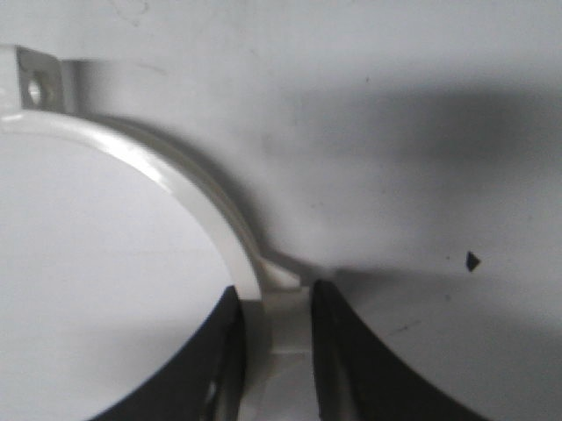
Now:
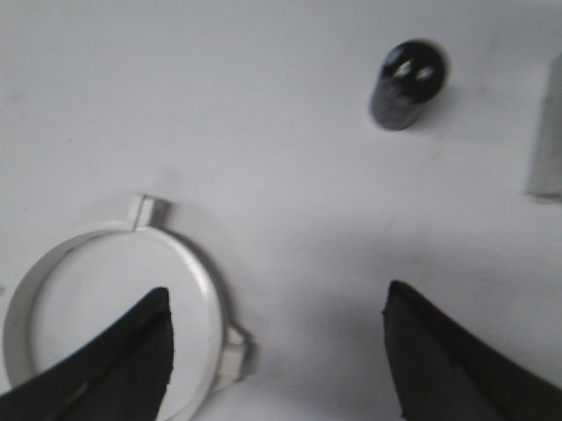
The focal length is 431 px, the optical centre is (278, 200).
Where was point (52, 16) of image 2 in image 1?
out of view
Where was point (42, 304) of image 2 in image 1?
out of view
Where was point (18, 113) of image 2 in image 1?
out of view
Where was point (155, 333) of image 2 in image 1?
on the gripper
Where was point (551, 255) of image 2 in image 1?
out of view
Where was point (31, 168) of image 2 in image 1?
out of view
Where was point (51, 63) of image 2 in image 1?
out of view
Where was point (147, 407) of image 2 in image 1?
on the gripper
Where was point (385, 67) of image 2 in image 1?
out of view
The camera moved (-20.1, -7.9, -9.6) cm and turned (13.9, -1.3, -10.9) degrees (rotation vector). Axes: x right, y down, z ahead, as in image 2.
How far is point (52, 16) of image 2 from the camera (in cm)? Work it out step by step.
Match in image 1: out of view, so can't triangulate
Estimated depth ~ 27.4 cm
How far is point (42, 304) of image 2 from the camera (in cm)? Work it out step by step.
Match in image 1: out of view, so can't triangulate
Estimated depth ~ 25.1 cm
